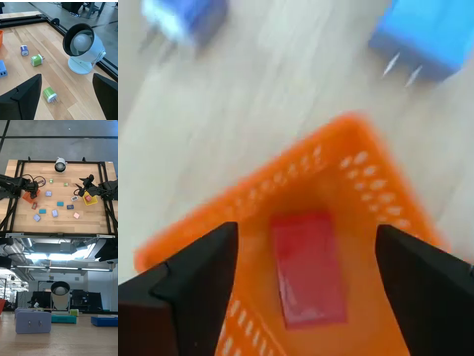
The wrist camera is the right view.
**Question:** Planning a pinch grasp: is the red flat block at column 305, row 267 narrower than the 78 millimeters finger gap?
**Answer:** Yep.

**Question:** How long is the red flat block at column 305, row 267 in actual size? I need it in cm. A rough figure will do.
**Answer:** I make the red flat block at column 305, row 267 about 6 centimeters.

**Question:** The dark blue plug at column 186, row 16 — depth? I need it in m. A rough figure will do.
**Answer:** Maybe 0.15 meters.

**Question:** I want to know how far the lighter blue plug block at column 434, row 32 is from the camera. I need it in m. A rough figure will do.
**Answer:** Looks like 0.15 meters.

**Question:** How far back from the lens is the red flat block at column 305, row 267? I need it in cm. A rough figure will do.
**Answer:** About 17 centimeters from the camera.

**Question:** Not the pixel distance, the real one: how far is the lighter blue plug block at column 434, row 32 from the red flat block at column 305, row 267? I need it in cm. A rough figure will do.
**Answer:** Roughly 13 centimeters.

